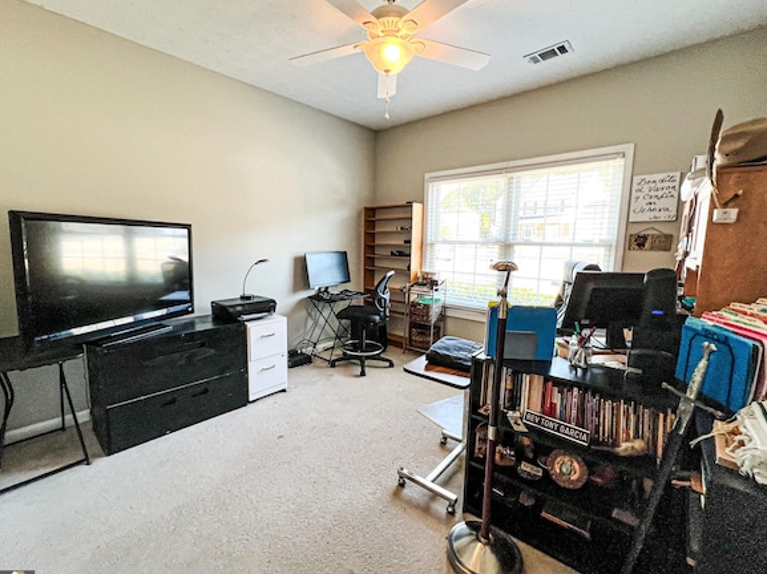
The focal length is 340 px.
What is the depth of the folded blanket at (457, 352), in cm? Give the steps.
Endpoints: (426, 359), (482, 346)
Physical size ≈ 27.9 cm
Size in the image = √((482 − 426)² + (359 − 346)²) = 57 px
Depth = focal length × physical size / size in the image = 340 × 27.9 / 57 = 166.4 cm
